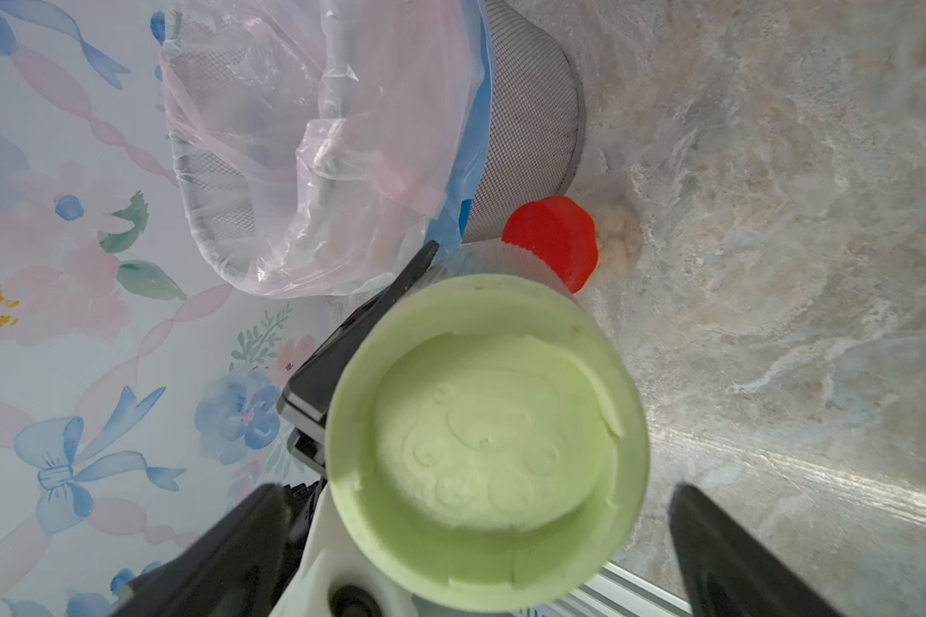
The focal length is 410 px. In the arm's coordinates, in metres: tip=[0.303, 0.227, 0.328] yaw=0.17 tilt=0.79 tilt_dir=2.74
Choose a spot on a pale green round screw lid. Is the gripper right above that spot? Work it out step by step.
Pale green round screw lid: pixel (490, 450)
Going straight down, the gripper lands at: (495, 498)
Gap right in the image ≈ -0.001 m
Gap up in the image ≈ 0.011 m
Image right, in the arm's axes = (cos(yaw), sin(yaw)) = (cos(0.17), sin(0.17)) = (0.986, 0.169)
Image up, in the arm's axes = (-sin(yaw), cos(yaw)) = (-0.169, 0.986)
Move = gap right · image right + gap up · image up = -0.001 · (0.986, 0.169) + 0.011 · (-0.169, 0.986) = (-0.003, 0.011) m
Goal = tip + move = (0.303, 0.227) + (-0.003, 0.011) = (0.300, 0.238) m
Distance to move = √((-0.003)² + 0.011²) = 0.011 m
Lined up (within 0.02 m)? 0.011 < 0.02, so yes
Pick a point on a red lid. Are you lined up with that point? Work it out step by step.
Red lid: pixel (551, 227)
Going straight down, the gripper lands at: (495, 498)
Gap right in the image ≈ -0.097 m, after correcting for the viewing angle (in raw pixels, the point is right of the landing spot)
Gap up in the image ≈ 0.067 m
Image right, in the arm's axes = (cos(yaw), sin(yaw)) = (cos(0.17), sin(0.17)) = (0.986, 0.169)
Image up, in the arm's axes = (-sin(yaw), cos(yaw)) = (-0.169, 0.986)
Move = gap right · image right + gap up · image up = -0.097 · (0.986, 0.169) + 0.067 · (-0.169, 0.986) = (-0.107, 0.050) m
Goal = tip + move = (0.303, 0.227) + (-0.107, 0.050) = (0.196, 0.277) m
Distance to move = √((-0.107)² + 0.050²) = 0.118 m
Lined up (within 0.02 m)? 0.118 ≥ 0.02, so no
